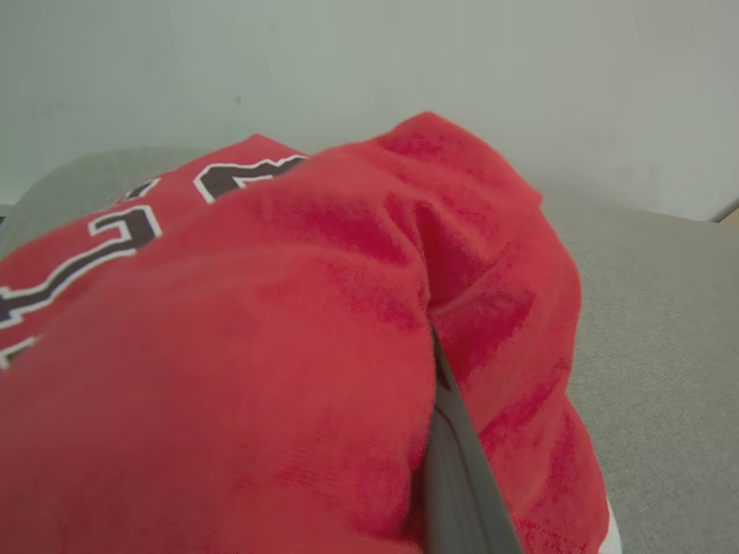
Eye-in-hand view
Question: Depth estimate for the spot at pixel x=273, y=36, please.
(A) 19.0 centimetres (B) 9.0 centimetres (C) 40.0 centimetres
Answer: C

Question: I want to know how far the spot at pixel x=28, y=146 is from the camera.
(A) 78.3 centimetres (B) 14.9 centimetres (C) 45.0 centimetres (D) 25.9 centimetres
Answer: C

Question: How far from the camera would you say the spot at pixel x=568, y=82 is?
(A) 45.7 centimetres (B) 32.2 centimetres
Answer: A

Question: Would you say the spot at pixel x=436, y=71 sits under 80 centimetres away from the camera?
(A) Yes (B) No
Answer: A

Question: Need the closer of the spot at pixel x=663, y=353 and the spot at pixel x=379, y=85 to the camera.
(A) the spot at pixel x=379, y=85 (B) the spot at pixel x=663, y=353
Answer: B

